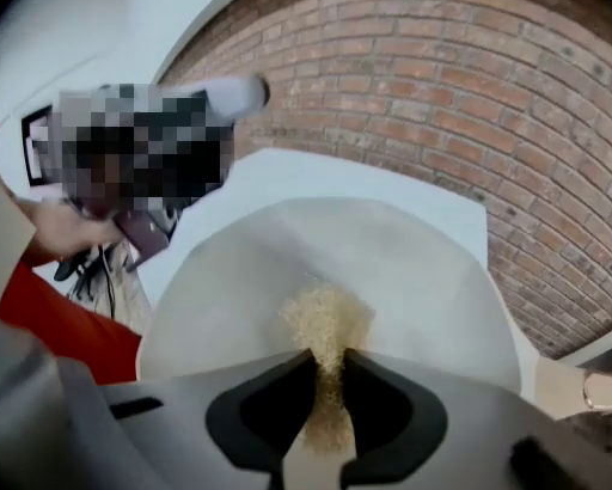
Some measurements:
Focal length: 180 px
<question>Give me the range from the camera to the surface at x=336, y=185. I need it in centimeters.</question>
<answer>Roughly 44.9 cm from the viewpoint.</answer>
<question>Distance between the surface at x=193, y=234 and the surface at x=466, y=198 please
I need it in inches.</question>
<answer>~27.4 in</answer>
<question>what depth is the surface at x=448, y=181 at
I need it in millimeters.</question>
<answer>442 mm.</answer>
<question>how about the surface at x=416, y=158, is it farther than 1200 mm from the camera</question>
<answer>no</answer>
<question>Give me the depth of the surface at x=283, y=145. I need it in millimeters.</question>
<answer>The camera is 834 mm from the surface at x=283, y=145.</answer>
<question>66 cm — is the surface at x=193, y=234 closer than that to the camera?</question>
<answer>yes</answer>
